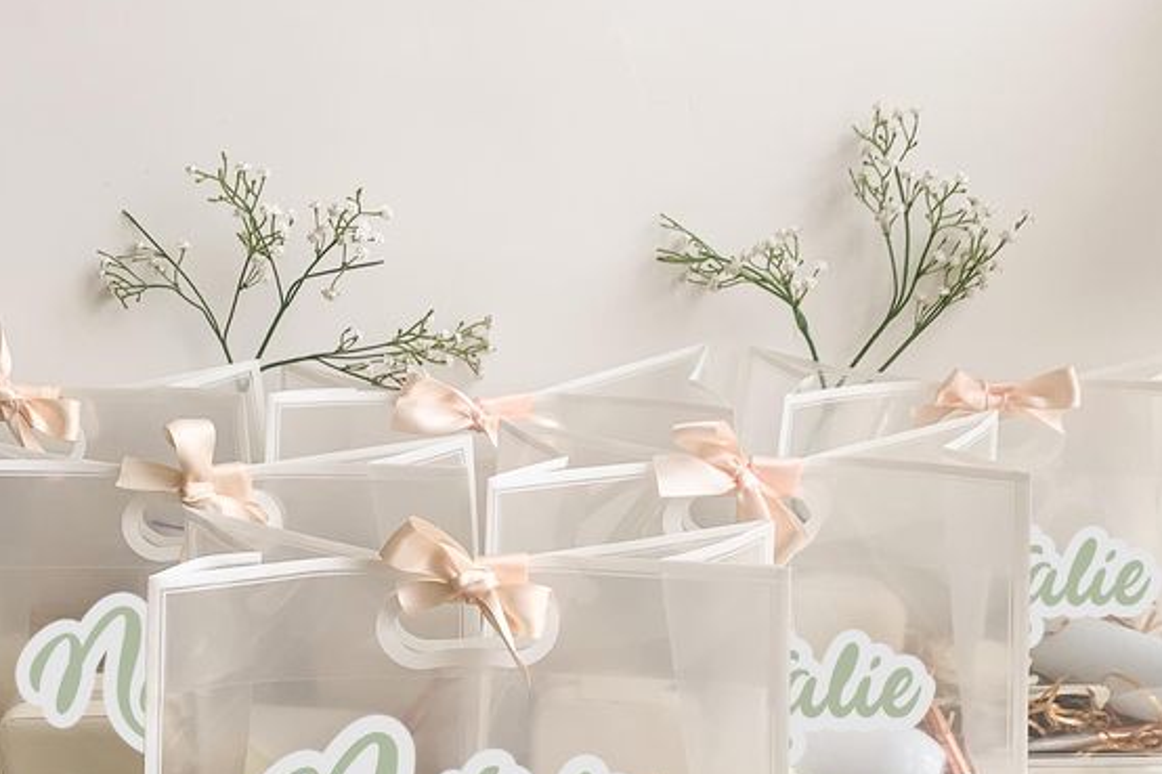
Along its longest axis, how long is the peach satin ribbon bow at column 466, row 582?
A) 0.09 m
B) 0.16 m
A) 0.09 m
What's the camera depth reading for the peach satin ribbon bow at column 466, row 582?
A) 0.53 m
B) 1.23 m
C) 0.81 m
D) 1.86 m
B) 1.23 m
